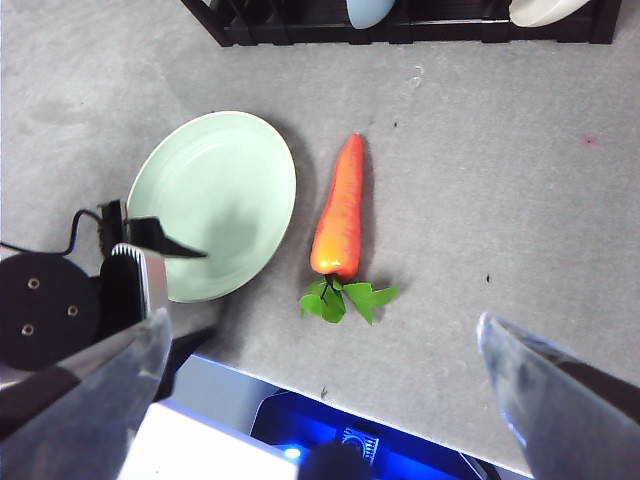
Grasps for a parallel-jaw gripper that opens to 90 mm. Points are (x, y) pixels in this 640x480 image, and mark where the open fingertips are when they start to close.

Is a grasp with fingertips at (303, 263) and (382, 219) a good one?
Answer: Yes

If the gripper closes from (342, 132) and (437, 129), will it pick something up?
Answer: No

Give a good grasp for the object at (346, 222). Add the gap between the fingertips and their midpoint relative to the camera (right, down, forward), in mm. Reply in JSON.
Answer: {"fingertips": [[316, 221], [377, 228]], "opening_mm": 59, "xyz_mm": [16, -12, 402]}

